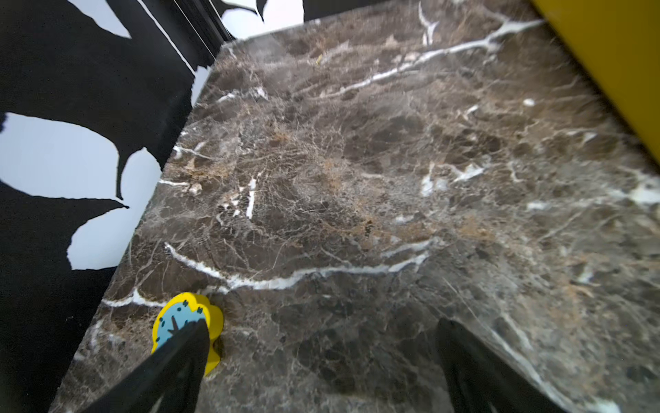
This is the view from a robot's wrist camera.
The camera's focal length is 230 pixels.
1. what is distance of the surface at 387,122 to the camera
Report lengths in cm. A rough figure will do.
Somewhere near 21 cm.
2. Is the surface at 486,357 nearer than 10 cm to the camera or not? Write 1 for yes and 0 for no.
1
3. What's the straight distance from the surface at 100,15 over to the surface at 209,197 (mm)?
I'd say 214 mm.
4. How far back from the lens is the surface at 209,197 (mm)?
The depth is 230 mm.
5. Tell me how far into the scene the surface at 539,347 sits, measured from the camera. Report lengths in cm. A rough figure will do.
The depth is 12 cm.
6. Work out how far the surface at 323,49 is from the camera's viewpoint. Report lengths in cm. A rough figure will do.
Roughly 28 cm.
